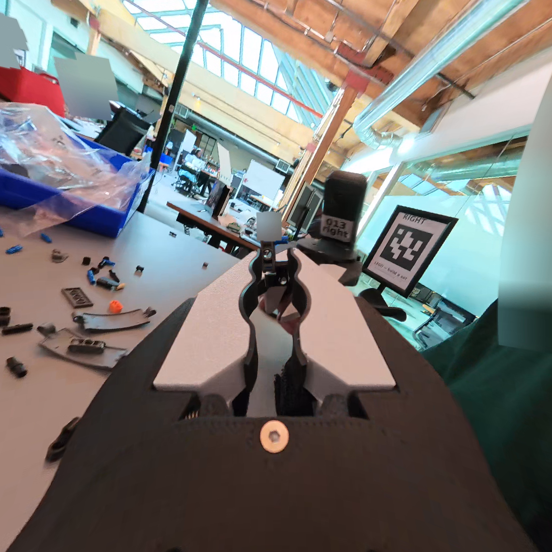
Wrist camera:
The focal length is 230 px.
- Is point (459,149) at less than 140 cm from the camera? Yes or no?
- no
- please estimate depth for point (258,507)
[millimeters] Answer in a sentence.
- The z-distance from the camera to point (258,507) is 40 mm.
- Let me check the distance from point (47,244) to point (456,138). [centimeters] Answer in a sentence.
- Between point (47,244) and point (456,138), the distance is 376.3 cm.
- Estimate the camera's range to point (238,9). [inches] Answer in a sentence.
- Point (238,9) has a depth from the camera of 123.9 in.
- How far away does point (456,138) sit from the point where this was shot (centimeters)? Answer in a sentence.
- From where the picture was taken, point (456,138) is about 271.6 cm away.
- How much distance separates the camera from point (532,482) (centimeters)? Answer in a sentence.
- In this image, the depth of point (532,482) is roughly 19.3 cm.
